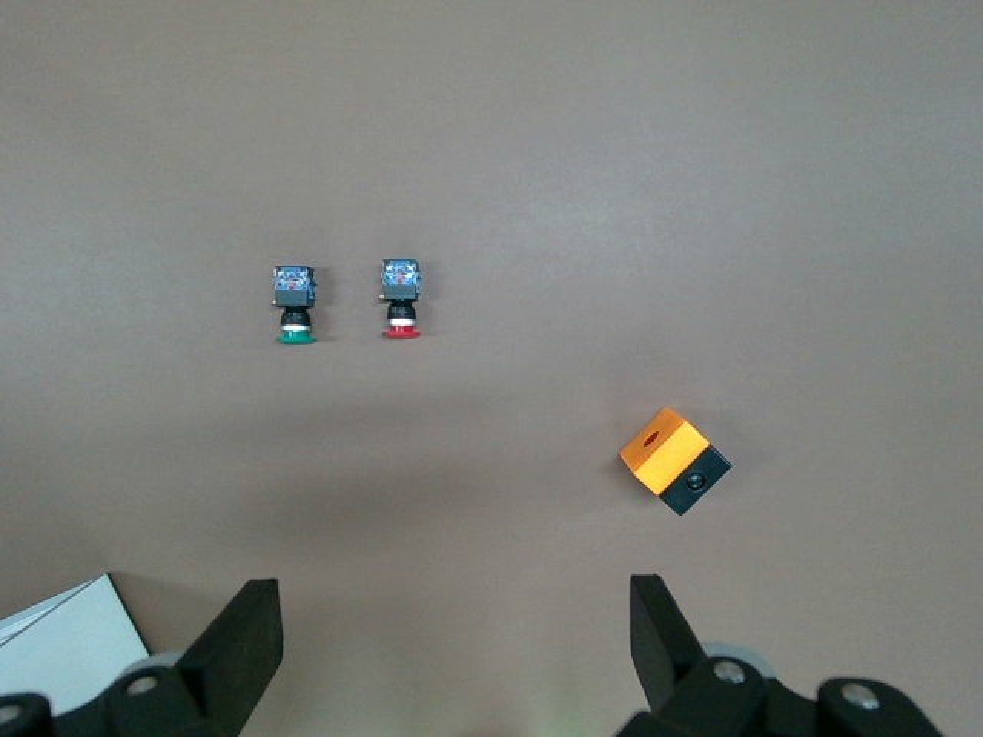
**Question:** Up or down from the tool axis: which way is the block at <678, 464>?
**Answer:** Down.

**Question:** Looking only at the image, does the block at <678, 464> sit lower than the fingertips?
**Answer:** No.

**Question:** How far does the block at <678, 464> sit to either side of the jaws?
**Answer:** Right: 190 mm.

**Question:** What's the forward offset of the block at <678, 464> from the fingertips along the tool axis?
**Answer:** 398 mm.

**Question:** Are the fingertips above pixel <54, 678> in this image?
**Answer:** Yes.

